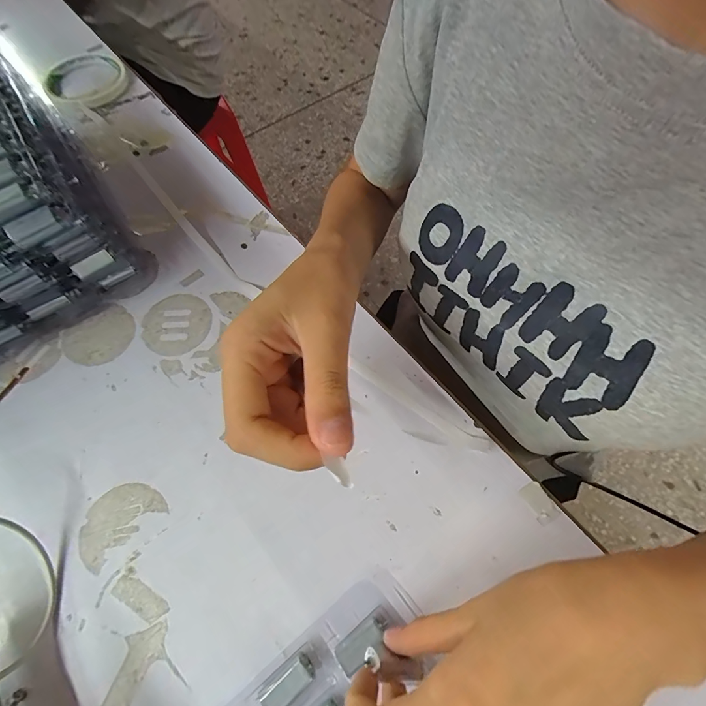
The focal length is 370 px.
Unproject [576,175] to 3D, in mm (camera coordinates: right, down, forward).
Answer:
(99, -78, 164)

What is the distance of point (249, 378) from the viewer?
14.8cm

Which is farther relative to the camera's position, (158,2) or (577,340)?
(158,2)

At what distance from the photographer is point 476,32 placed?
0.596 ft

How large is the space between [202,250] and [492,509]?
1.014 feet

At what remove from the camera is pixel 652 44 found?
0.418 feet

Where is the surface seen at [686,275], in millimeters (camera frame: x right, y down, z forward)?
(137, -32, 153)

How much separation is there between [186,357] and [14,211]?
0.13 meters

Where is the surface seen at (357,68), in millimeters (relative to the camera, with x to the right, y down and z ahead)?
(19, -1251, 1632)

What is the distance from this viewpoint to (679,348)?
0.537 feet

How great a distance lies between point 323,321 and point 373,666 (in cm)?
17.5

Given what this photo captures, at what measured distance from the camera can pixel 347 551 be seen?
23.0 cm

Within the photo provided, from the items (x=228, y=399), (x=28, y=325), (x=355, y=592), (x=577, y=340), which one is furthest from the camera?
(x=28, y=325)

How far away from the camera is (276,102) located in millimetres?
1508

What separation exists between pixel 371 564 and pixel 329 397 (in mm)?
142

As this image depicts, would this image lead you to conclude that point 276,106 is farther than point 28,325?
Yes

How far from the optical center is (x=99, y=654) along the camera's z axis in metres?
0.21

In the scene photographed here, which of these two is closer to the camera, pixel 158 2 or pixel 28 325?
pixel 28 325

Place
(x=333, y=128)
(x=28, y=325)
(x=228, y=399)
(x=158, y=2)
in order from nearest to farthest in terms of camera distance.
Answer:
(x=228, y=399) → (x=28, y=325) → (x=158, y=2) → (x=333, y=128)

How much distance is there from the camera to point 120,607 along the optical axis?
8.64 inches

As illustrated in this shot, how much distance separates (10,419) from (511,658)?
336 millimetres

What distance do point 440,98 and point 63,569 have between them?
365 mm

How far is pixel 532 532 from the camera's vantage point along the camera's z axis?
0.24 metres
